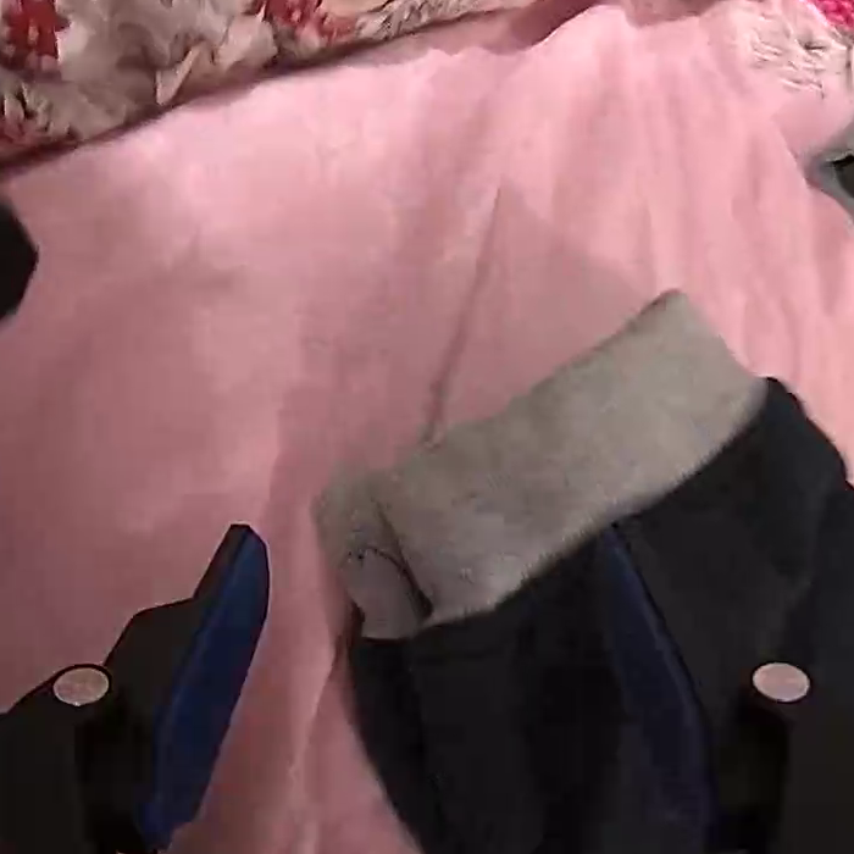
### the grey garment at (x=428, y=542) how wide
3.1 cm.

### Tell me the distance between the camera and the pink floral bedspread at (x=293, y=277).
20.8 cm.

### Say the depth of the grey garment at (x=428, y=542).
14.1 cm.

